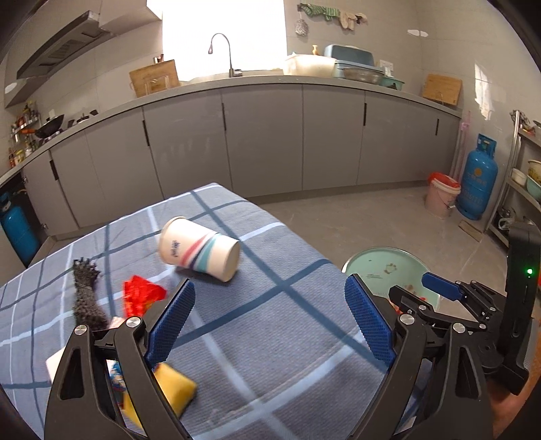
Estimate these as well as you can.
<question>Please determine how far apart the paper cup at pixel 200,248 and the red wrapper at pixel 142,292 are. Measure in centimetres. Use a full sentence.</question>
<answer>The distance separating the paper cup at pixel 200,248 and the red wrapper at pixel 142,292 is roughly 8.4 centimetres.</answer>
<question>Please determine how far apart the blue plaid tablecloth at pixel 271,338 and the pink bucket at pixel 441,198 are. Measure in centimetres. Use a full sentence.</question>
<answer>The distance separating the blue plaid tablecloth at pixel 271,338 and the pink bucket at pixel 441,198 is roughly 147.9 centimetres.</answer>
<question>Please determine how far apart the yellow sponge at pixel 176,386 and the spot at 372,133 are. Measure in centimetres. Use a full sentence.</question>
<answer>The distance separating the yellow sponge at pixel 176,386 and the spot at 372,133 is roughly 144.4 centimetres.</answer>
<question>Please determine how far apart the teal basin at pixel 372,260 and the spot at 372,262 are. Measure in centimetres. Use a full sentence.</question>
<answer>The distance separating the teal basin at pixel 372,260 and the spot at 372,262 is roughly 0.6 centimetres.</answer>
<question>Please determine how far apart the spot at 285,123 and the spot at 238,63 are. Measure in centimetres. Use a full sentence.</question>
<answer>The distance separating the spot at 285,123 and the spot at 238,63 is roughly 73.6 centimetres.</answer>
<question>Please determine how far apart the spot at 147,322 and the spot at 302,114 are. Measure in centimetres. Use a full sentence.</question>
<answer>The distance separating the spot at 147,322 and the spot at 302,114 is roughly 115.9 centimetres.</answer>
